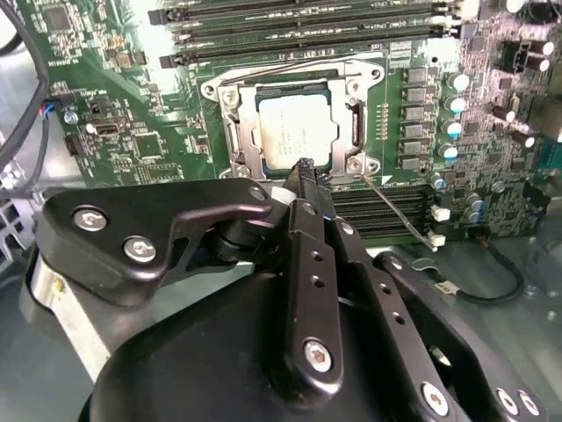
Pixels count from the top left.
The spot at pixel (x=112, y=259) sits 0.067 m from the camera.
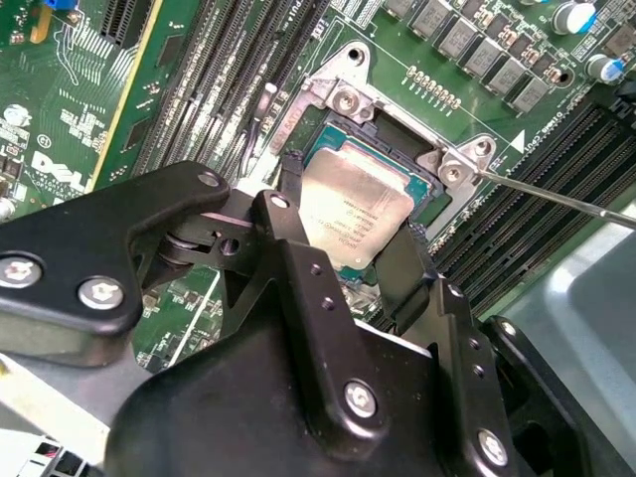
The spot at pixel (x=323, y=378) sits 0.062 m from the camera.
